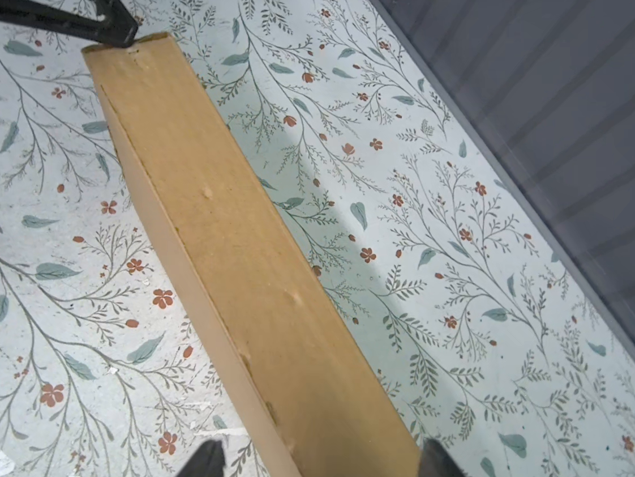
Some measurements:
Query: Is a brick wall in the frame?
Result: Nope
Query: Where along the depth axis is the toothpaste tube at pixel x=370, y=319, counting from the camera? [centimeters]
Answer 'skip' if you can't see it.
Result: skip
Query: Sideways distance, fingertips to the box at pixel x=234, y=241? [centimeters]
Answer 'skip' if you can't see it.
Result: 4.0 left
